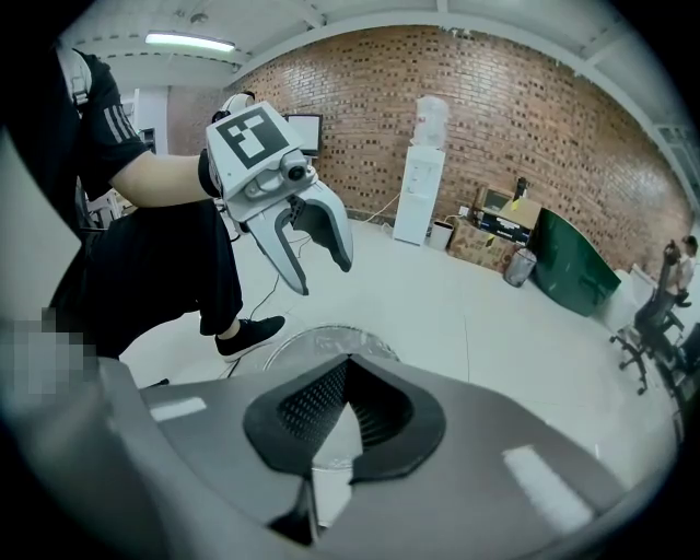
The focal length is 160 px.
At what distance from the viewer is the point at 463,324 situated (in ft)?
2.340

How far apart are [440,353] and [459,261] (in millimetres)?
1022

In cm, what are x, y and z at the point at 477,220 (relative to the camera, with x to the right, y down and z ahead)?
(116.4, -49.7, 125.0)

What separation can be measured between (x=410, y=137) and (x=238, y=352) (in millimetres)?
2126

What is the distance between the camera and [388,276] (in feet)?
3.343

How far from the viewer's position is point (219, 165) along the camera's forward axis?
0.100 meters

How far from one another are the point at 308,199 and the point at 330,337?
25.2cm

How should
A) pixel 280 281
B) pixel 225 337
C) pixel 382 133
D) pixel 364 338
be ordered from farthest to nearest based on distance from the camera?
1. pixel 382 133
2. pixel 280 281
3. pixel 225 337
4. pixel 364 338

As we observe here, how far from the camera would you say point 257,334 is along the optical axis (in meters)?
0.539

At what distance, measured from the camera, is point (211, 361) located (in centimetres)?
46.4

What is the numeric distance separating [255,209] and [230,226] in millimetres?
1987

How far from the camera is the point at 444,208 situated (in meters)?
1.544

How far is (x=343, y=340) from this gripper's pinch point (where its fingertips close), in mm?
218

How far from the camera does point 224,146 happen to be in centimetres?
9.7

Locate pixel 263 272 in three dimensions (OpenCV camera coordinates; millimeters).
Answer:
(-534, -11, 942)

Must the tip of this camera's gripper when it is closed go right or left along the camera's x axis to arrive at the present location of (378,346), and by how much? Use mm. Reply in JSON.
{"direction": "right", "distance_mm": 62}

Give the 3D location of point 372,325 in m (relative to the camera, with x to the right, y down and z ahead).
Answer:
(0.096, 0.221, 0.695)

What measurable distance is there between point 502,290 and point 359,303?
3.641 feet

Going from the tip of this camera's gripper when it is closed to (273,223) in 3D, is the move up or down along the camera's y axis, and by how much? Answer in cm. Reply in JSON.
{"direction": "up", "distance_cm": 10.4}

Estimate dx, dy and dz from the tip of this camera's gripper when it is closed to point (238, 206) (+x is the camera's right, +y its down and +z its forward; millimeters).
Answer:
(-101, -119, 29)

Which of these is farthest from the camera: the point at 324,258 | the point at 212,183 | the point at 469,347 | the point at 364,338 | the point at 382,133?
the point at 382,133

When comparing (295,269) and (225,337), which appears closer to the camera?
(295,269)

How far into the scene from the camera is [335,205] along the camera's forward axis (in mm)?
185

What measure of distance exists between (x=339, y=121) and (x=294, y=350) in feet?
7.486

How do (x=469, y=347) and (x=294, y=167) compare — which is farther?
(x=469, y=347)

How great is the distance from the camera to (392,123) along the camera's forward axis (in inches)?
52.07

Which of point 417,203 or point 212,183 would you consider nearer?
point 212,183
